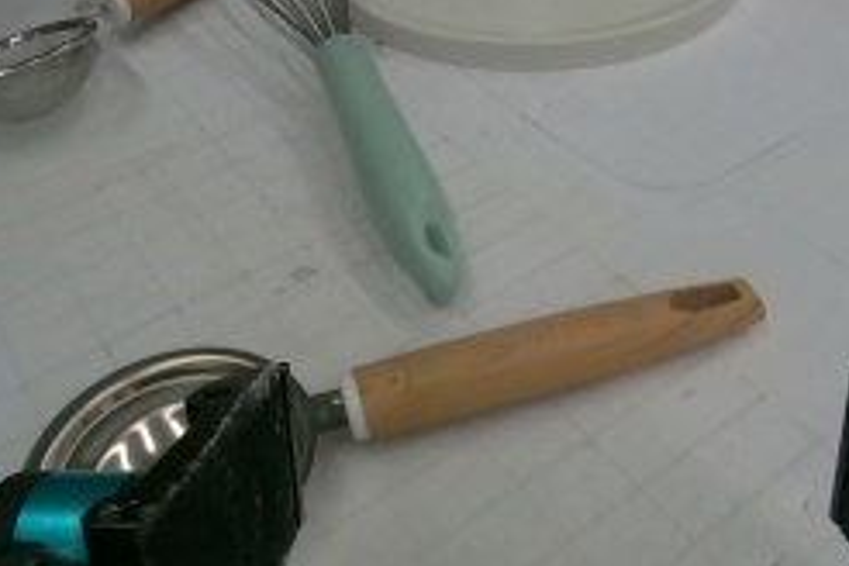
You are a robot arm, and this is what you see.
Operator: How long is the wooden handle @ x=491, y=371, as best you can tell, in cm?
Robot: About 11.8 cm
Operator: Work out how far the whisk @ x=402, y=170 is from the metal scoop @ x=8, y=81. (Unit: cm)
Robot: About 15.6 cm
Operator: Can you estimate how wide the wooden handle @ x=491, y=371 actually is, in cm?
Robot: About 1.9 cm
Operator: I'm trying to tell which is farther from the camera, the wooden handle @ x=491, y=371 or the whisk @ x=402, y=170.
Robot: The whisk
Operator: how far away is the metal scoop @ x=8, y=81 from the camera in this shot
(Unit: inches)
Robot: About 10.7 in
